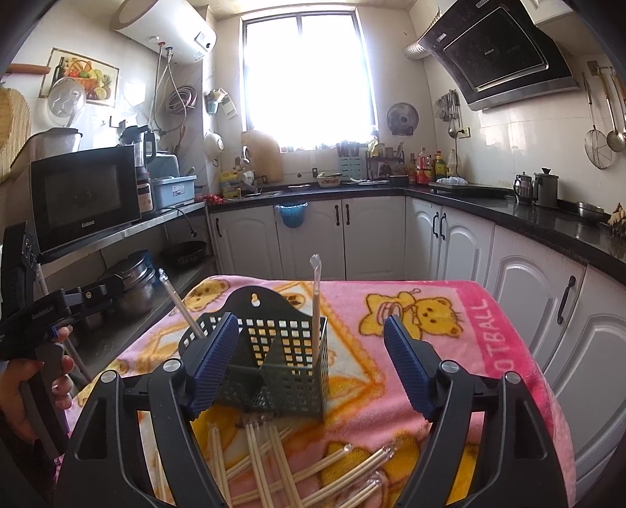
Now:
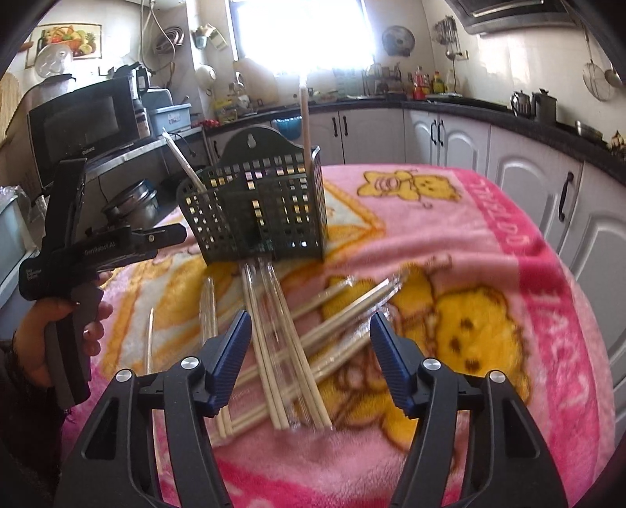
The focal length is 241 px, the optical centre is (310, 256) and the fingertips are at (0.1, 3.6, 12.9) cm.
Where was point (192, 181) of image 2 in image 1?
[192, 331]
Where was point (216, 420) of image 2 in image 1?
out of view
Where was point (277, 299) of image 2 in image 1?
[280, 461]
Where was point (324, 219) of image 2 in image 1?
[326, 371]
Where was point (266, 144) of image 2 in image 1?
[271, 305]
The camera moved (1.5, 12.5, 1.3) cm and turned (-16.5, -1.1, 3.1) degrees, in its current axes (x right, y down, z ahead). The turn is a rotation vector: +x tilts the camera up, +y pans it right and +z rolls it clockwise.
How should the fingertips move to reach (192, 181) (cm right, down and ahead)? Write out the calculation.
Match in image 1: (192, 331)
Lens distortion: too large to triangulate
Depth: about 28.5 cm
Right of the camera: about -16.0 cm
Down from the camera: about -10.2 cm
From the fingertips = (right, down, depth) - fingertips = (-16.0, -10.2, 28.5) - (0.1, 3.6, 12.9) = (-16.1, -13.8, 15.6) cm
Between the fingers? no
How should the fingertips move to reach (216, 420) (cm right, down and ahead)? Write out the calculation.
Match in image 1: out of view, so can't triangulate
Depth: about 13.9 cm
Right of the camera: about -7.1 cm
Down from the camera: about 12.3 cm
From the fingertips = (right, down, depth) - fingertips = (-7.1, 12.3, 13.9) - (0.1, 3.6, 12.9) = (-7.2, 8.7, 1.0) cm
Between the fingers? no
